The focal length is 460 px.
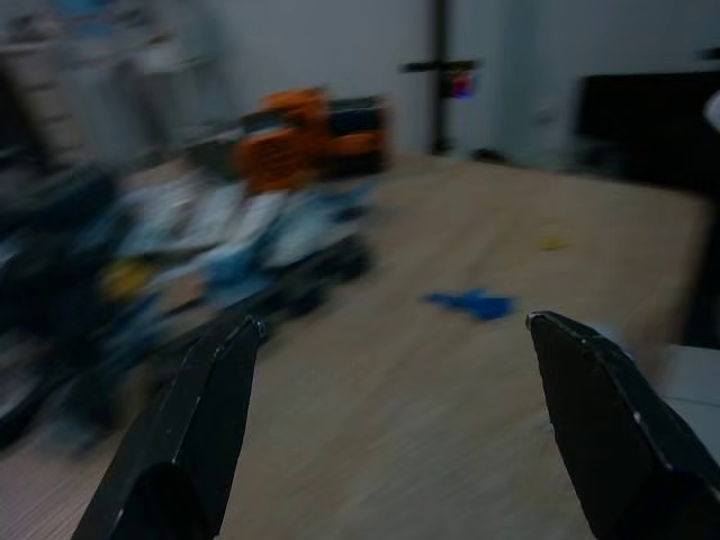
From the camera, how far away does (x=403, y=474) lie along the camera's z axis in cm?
23.1

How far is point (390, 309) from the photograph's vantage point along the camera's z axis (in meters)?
0.334

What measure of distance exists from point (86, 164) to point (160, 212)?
3.09 inches

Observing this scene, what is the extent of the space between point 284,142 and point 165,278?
0.183 metres

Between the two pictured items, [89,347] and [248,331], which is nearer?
[248,331]

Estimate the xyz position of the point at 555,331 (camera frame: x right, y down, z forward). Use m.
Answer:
(0.039, 0.013, 0.097)

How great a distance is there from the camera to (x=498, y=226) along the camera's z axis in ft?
1.340

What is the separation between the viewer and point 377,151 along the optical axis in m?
0.548

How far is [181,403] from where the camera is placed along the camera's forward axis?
71mm

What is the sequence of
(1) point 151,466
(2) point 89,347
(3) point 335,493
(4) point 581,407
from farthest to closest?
(2) point 89,347 > (3) point 335,493 > (4) point 581,407 > (1) point 151,466

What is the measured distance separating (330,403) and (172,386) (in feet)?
0.678

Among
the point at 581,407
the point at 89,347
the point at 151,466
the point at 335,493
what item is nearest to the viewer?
the point at 151,466

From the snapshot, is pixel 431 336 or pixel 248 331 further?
pixel 431 336

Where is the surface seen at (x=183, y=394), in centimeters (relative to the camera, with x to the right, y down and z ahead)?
(-3.0, 2.0, 7.3)

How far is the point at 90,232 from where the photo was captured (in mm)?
402

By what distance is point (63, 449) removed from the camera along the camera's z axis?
0.269 metres

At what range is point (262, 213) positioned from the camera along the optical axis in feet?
1.401

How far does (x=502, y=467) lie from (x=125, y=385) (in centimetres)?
23.1

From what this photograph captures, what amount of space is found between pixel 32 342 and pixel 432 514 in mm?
291

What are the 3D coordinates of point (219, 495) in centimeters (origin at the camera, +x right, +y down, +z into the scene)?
(-2.5, 3.7, 7.5)

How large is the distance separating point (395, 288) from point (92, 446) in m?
0.222

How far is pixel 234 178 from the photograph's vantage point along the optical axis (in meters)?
0.539

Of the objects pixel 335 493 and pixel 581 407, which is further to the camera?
pixel 335 493
